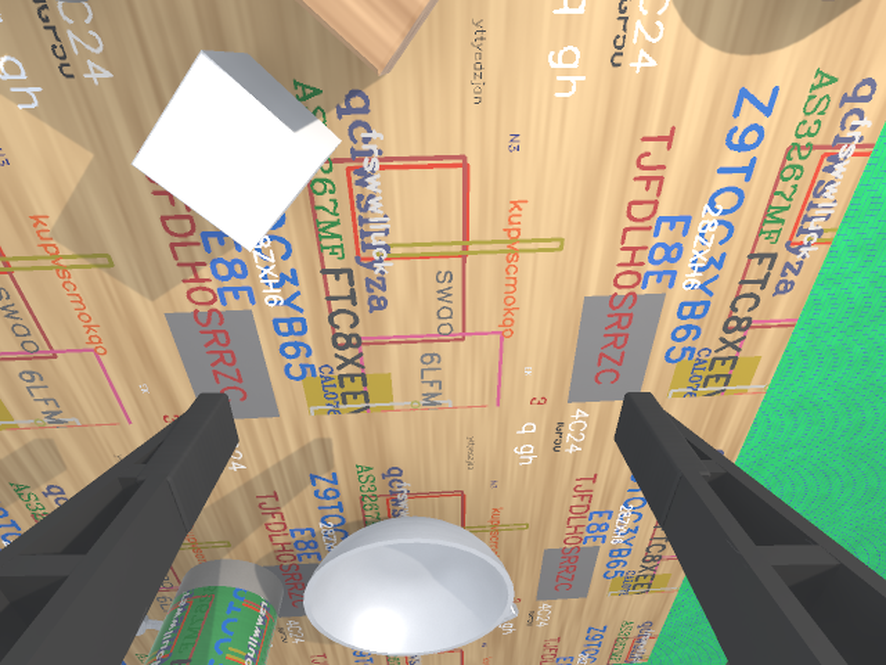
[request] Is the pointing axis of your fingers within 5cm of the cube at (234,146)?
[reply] No
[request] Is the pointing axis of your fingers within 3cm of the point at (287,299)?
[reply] No
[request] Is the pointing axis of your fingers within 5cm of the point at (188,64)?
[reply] No
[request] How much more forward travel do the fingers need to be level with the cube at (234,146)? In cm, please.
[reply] Roughly 3.1cm ahead of the tips.
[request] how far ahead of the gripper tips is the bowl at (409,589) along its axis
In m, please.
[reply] 0.071m more.
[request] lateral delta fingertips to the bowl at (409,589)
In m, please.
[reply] Something like 0.014m to the left.
